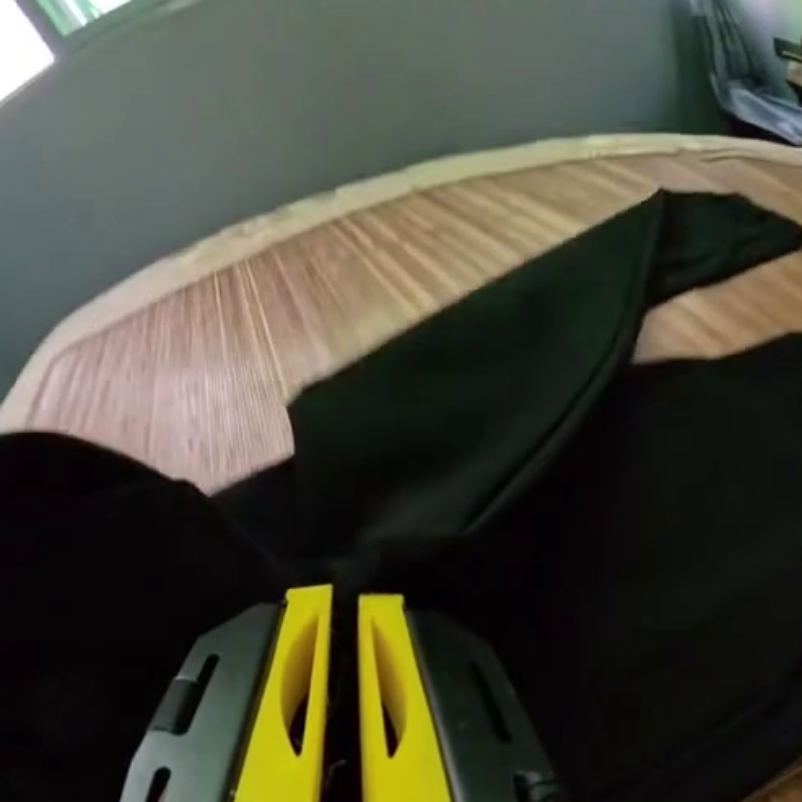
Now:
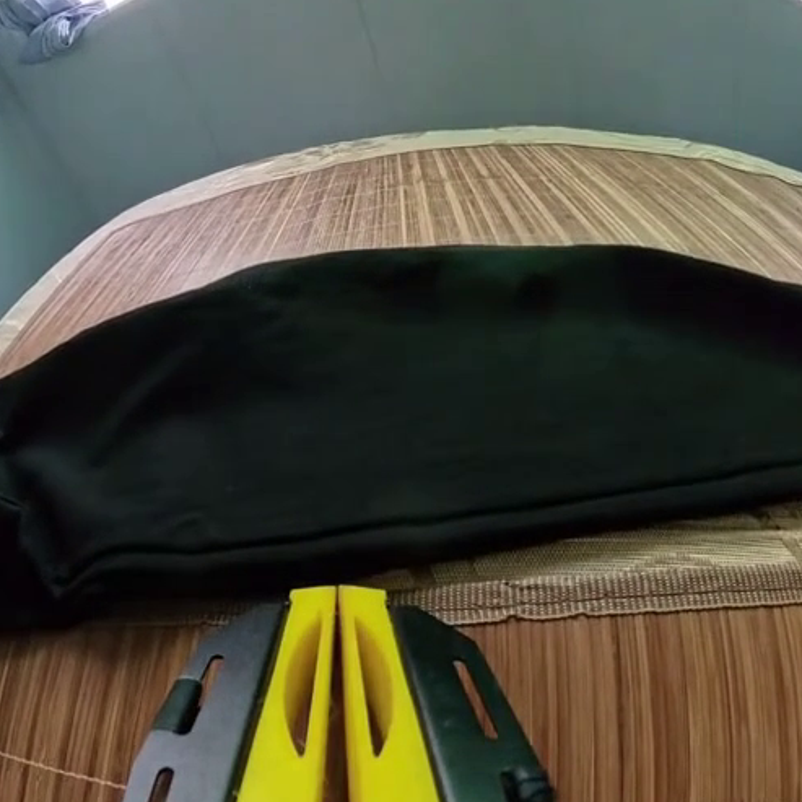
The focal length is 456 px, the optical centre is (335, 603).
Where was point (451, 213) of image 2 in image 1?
[430, 272]
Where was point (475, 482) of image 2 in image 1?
[645, 539]
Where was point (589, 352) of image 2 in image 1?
[656, 397]
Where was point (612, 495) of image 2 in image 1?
[734, 520]
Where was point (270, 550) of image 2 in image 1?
[525, 650]
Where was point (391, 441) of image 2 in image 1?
[559, 521]
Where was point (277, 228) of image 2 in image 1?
[259, 317]
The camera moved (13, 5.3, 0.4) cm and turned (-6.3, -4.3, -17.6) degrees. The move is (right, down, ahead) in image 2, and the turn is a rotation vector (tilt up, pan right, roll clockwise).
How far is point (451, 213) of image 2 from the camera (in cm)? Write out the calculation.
In image 1: (430, 272)
Lens distortion: too large to triangulate
Depth ~ 36.6 cm
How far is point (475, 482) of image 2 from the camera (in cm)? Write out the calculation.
In image 1: (645, 539)
Lens distortion: too large to triangulate
Depth ~ 19.9 cm
